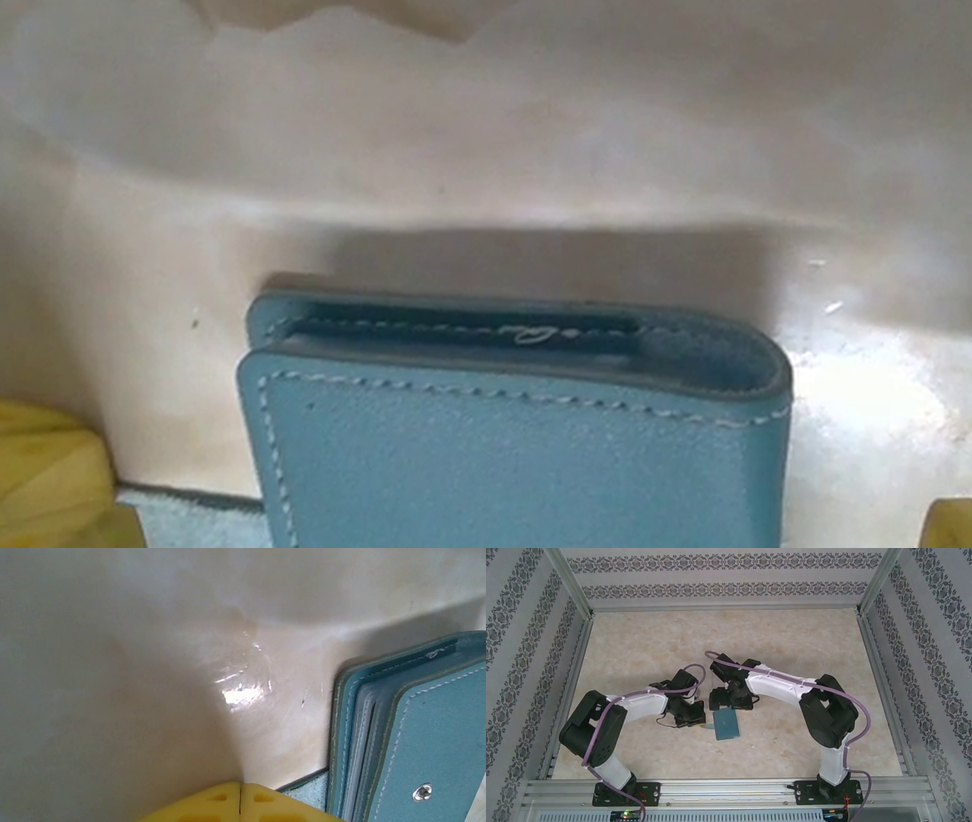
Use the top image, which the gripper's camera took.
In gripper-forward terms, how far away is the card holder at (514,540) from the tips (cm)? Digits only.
1.7
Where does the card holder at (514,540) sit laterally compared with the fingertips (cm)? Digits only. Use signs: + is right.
-0.2
